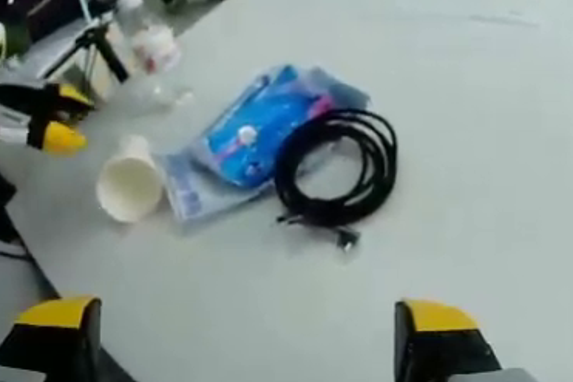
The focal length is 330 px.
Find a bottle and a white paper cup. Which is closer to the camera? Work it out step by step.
Bottle: pixel (153, 44), depth ~ 41.2 cm
White paper cup: pixel (128, 183), depth ~ 30.8 cm
Compare the depths: 30.8 < 41.2
Closer: white paper cup
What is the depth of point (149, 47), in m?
0.412
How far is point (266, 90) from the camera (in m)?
0.337
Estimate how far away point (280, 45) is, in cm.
50.1
